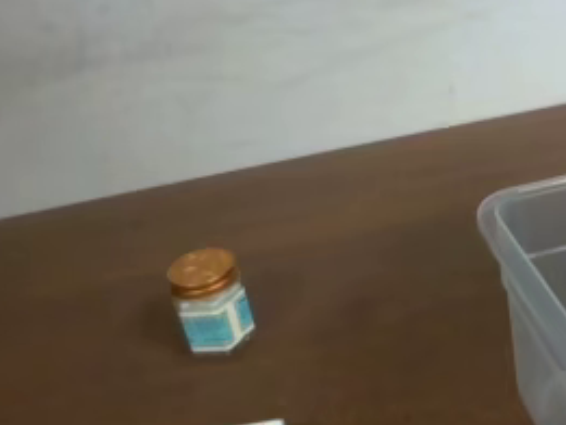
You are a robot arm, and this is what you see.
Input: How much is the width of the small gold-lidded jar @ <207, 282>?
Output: 39mm
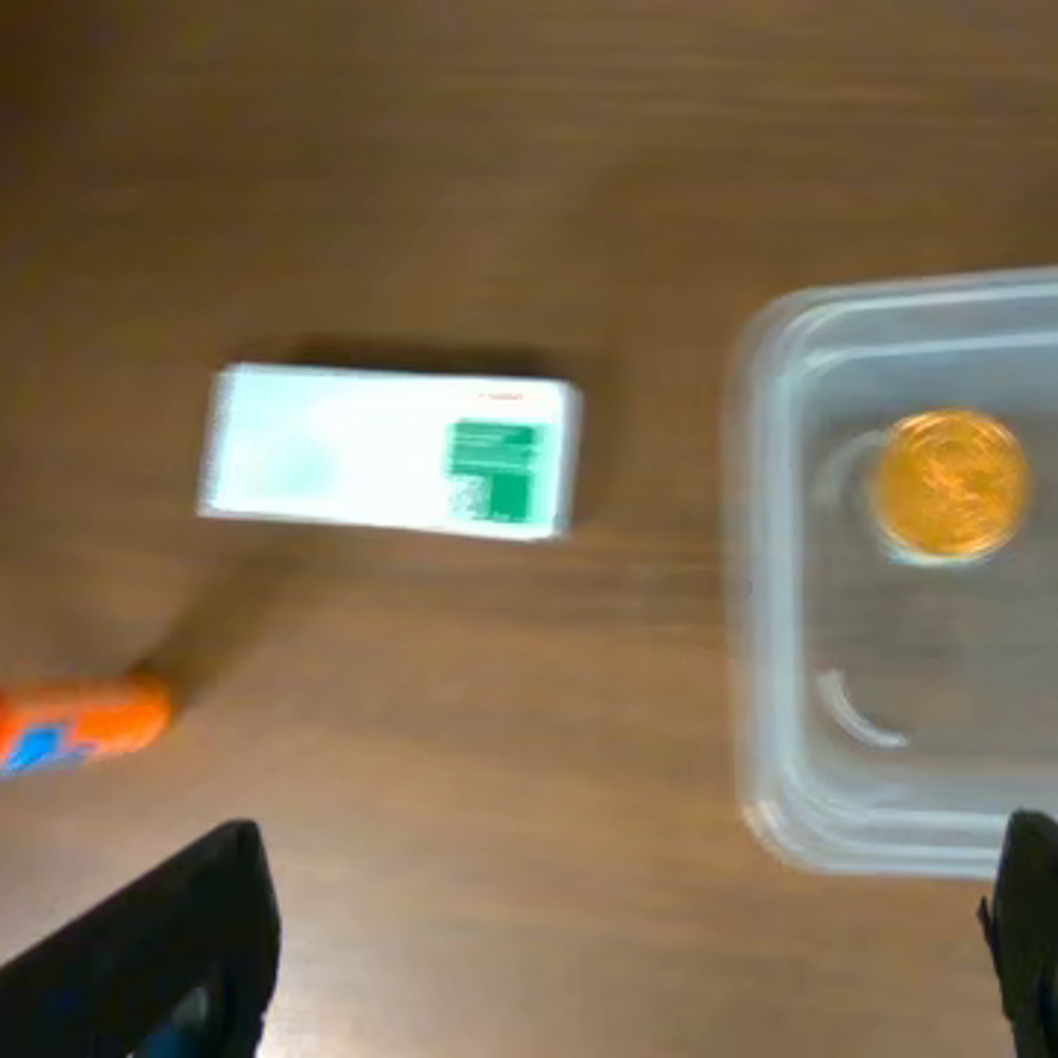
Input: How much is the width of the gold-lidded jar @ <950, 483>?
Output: 43mm
